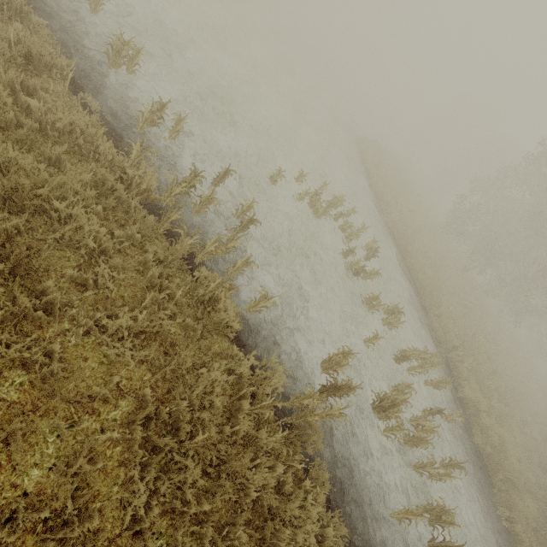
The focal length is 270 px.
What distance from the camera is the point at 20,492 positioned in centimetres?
238

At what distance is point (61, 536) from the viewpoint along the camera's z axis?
2.24m

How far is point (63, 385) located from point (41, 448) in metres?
0.58

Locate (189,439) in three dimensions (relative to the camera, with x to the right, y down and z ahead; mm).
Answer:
(-1065, 2102, 3459)

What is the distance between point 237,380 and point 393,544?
179 inches

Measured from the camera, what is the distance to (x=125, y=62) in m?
5.81

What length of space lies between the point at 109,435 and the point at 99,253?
2.22 metres

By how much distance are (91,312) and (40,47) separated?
419cm

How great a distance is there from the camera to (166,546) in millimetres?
2883

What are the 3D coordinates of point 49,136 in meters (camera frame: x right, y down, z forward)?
(-3.27, -2.00, 3.98)

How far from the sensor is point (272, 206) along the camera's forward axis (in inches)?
325

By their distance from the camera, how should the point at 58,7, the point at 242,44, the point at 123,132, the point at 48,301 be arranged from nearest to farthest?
the point at 48,301 → the point at 123,132 → the point at 58,7 → the point at 242,44

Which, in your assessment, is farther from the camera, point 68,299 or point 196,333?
point 196,333

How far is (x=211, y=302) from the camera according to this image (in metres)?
4.61

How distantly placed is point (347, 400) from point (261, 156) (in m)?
7.87

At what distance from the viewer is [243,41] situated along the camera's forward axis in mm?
14320

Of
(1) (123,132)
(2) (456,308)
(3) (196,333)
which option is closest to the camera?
(3) (196,333)

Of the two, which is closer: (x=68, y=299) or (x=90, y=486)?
(x=90, y=486)

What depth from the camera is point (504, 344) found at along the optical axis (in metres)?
23.9

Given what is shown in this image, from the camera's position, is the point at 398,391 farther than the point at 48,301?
Yes

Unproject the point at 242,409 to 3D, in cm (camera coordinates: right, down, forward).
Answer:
(-45, 197, 396)
